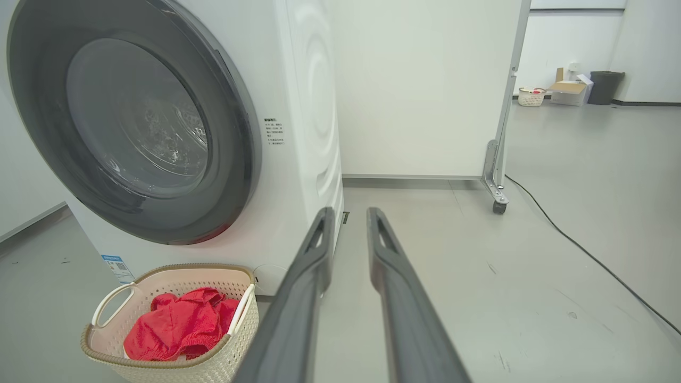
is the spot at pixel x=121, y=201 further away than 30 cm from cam yes
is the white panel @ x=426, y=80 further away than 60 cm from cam yes
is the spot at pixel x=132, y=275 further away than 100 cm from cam no
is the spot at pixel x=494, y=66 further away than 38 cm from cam yes
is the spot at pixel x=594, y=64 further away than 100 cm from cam yes
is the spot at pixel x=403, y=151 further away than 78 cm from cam yes
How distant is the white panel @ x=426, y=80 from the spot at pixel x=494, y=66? 22.3 cm
